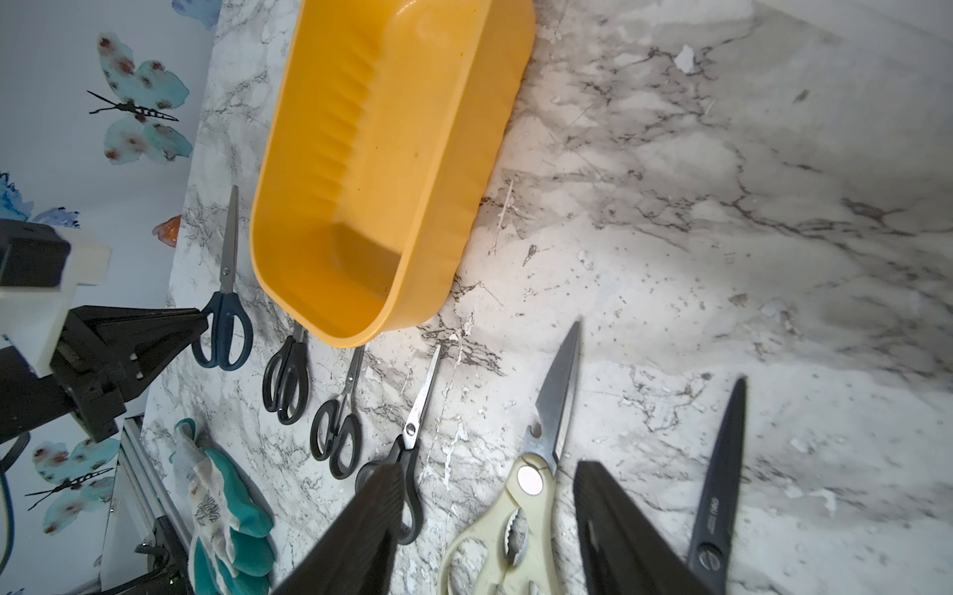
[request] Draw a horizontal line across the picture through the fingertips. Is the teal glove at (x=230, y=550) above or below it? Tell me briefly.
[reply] In the picture, the teal glove at (x=230, y=550) is below the fingertips.
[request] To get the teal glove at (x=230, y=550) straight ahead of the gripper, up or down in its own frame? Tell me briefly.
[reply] The gripper should go down.
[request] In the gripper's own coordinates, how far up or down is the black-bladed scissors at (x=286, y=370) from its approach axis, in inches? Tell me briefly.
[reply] You'd move 4 in down.
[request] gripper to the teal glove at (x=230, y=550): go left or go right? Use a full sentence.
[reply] To center on the teal glove at (x=230, y=550), the arm must translate left.
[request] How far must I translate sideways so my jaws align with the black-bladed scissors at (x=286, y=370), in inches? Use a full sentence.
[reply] The horizontal offset in the image from the tool tip to the black-bladed scissors at (x=286, y=370) is 7 in to the left.
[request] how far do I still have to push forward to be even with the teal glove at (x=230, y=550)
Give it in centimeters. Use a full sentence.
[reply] The approach depth from the fingertips to the teal glove at (x=230, y=550) is about 12 cm.
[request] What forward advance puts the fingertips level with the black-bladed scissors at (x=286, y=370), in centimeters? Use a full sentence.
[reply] In the pointing direction, the distance still to close between the jaws and the black-bladed scissors at (x=286, y=370) is 19 cm.
